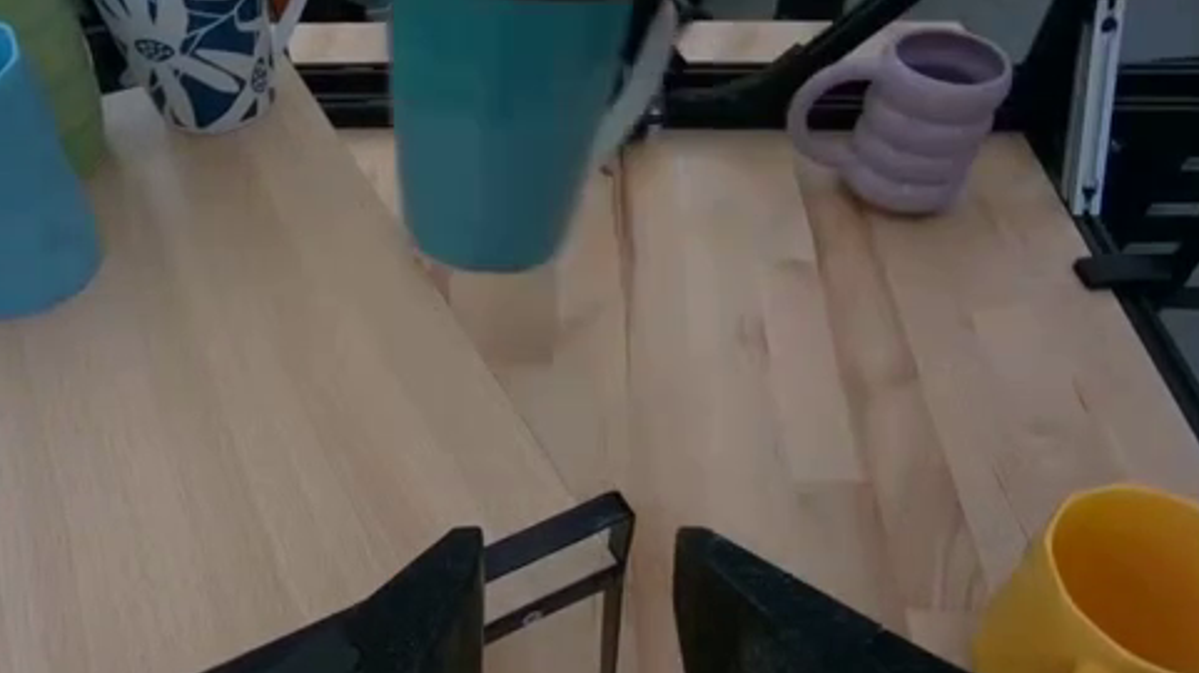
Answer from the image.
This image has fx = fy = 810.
1. width of the lavender mug (millimetres)? Reply in plain English.
It's about 117 millimeters across.
2. Give me the depth of the handle located at x=831, y=153. (Unit: millimetres) Reply in plain English.
About 607 millimeters from the camera.
3. how far away is the lavender mug from the camera in this shot
(Unit: millimetres) Reply in plain English.
Around 563 millimeters.
